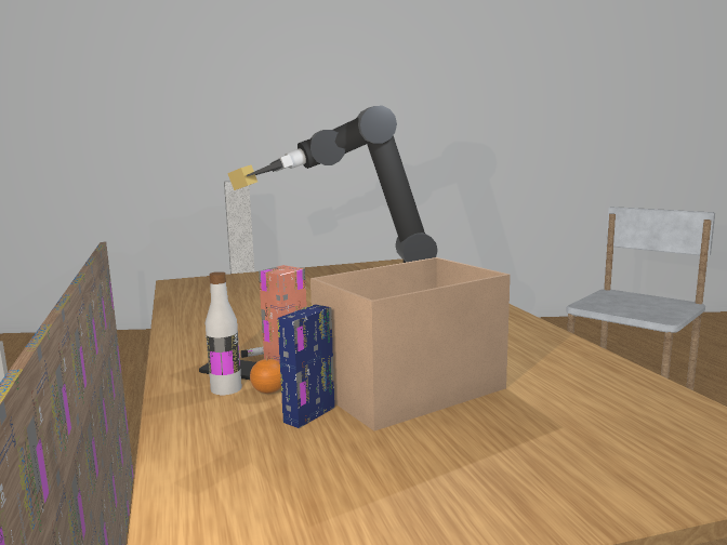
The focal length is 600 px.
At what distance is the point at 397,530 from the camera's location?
2.415 ft

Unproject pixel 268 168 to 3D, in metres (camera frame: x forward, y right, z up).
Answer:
(1.499, -0.239, 0.264)

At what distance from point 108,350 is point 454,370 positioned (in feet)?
4.008

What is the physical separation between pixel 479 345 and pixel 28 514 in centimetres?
76.4

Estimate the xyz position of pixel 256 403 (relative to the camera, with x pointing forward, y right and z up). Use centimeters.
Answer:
(108.6, -19.5, -24.1)

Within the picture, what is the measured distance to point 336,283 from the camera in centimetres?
112.4

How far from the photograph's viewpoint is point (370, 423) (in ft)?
3.244

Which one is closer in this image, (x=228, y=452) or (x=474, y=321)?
(x=228, y=452)

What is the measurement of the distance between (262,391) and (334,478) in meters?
0.312

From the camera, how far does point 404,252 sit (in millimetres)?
1585

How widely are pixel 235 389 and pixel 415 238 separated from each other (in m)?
0.668

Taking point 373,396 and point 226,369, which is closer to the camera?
point 373,396

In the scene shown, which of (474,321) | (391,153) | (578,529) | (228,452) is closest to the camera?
(578,529)

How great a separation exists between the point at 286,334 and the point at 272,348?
1.007ft

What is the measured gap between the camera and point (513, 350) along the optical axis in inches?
52.64

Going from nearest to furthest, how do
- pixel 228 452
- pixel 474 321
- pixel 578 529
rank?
pixel 578 529, pixel 228 452, pixel 474 321

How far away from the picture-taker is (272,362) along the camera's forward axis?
111.8 cm

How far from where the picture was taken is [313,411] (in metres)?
1.017

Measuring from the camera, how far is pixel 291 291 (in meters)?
1.229

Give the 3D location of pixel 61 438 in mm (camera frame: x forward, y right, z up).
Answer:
(1074, -560, -308)

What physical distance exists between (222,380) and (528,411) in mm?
555

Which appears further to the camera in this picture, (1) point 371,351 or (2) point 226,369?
(2) point 226,369

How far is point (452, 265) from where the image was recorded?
1210 millimetres
